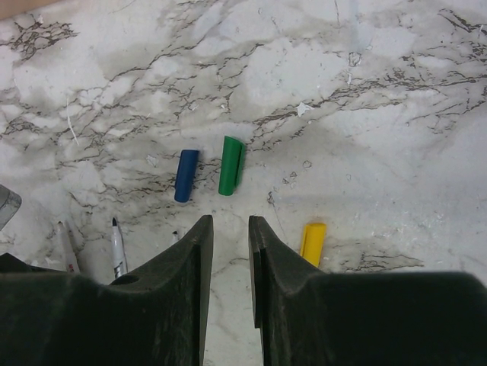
After a horizontal flip of the picture, which one should I tell a viewer is the leftmost, the blue cap @ (186, 175) or the yellow cap @ (312, 242)?
the yellow cap
Suppose a straight sweep across the picture passes the blue cap @ (186, 175) and then the yellow cap @ (312, 242). Does it end on the left or right side?
right
